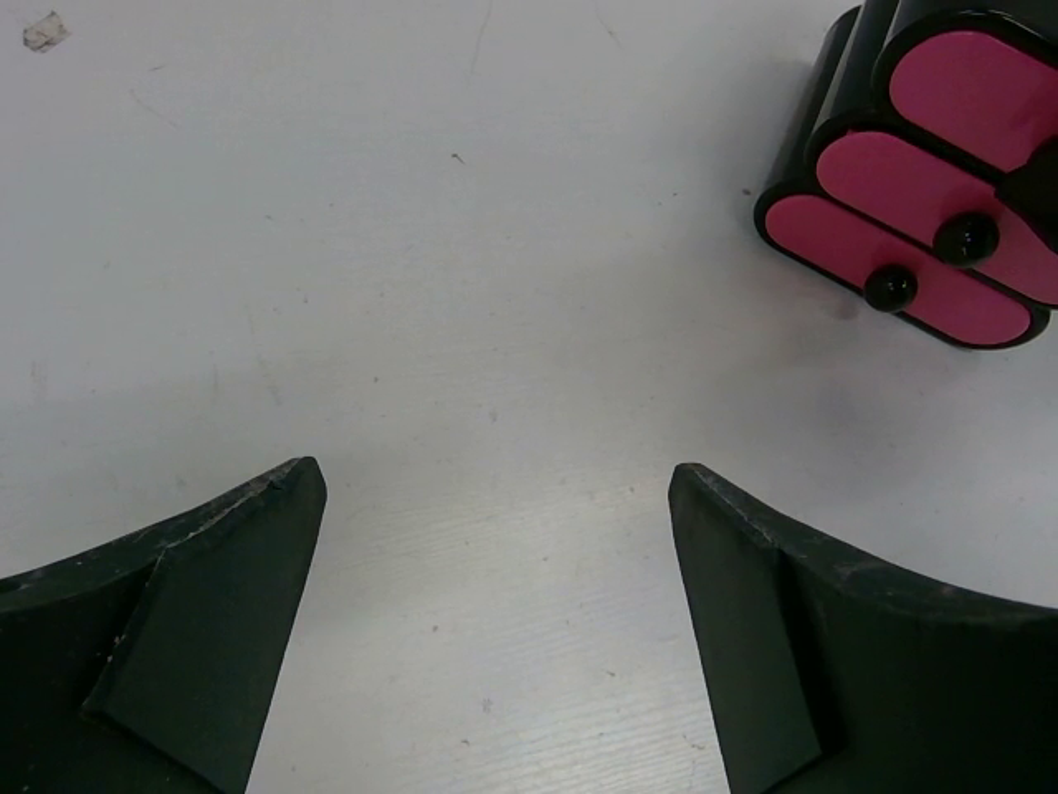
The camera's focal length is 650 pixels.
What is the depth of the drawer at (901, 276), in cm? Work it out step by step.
Physical size ≈ 18.2 cm
Opposite edges: (771, 207), (1021, 340)
Apparent size = √((1021 − 771)² + (340 − 207)²) = 283 px
Depth = focal length × physical size / apparent size = 650 × 18.2 / 283 = 41.8 cm
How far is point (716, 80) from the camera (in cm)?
49.0
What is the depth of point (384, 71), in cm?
43.8
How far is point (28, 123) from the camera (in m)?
0.38
